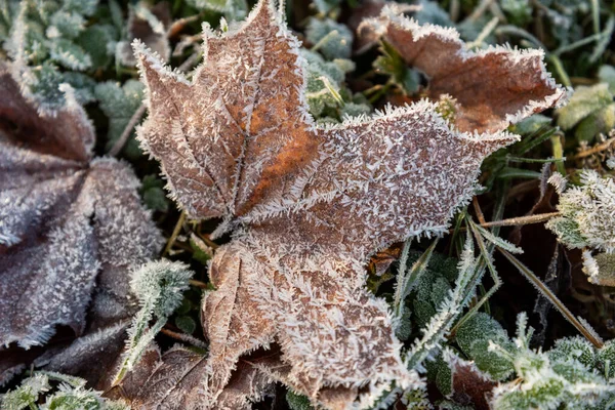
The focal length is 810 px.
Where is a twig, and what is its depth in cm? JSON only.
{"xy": [518, 220], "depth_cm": 21.3}
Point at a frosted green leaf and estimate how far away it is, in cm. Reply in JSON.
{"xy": [153, 305], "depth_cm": 20.4}
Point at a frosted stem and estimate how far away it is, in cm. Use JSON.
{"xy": [552, 298], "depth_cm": 20.9}
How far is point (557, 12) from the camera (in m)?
0.266
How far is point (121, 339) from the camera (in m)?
0.214
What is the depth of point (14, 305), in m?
0.210
